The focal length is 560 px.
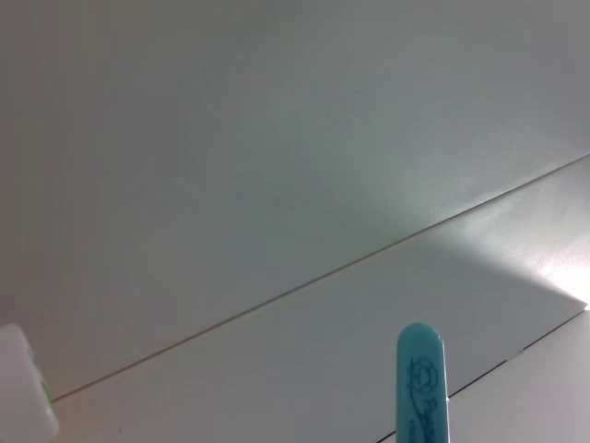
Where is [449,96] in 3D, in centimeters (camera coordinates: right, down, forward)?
(14.7, -11.6, 51.5)

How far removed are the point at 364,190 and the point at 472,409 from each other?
0.45 metres

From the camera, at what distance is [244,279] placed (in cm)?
51.9

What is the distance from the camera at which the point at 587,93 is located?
627 mm

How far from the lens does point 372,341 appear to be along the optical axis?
695mm

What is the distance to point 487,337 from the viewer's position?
0.83m

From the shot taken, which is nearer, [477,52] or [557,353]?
[477,52]

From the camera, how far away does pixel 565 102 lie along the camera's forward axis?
2.011ft

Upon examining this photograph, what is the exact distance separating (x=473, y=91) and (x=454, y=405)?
48.5cm

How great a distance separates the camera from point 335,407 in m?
0.74

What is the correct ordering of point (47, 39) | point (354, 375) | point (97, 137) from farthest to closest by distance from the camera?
point (354, 375)
point (97, 137)
point (47, 39)

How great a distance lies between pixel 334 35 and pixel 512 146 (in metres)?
0.28

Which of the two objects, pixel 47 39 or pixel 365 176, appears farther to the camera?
pixel 365 176

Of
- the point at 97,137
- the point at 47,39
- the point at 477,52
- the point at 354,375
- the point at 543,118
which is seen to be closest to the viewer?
the point at 47,39

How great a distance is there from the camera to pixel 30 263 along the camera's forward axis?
39.3 centimetres

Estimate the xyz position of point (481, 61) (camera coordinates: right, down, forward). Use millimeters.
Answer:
(174, -146, 509)

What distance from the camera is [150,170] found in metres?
0.40

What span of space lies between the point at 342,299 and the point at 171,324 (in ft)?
0.65

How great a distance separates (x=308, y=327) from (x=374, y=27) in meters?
0.32

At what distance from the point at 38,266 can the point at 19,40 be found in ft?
0.52

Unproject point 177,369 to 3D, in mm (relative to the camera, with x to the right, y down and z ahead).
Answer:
(-106, 139, 537)

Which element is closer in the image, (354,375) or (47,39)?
(47,39)

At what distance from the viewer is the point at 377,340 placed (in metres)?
0.70
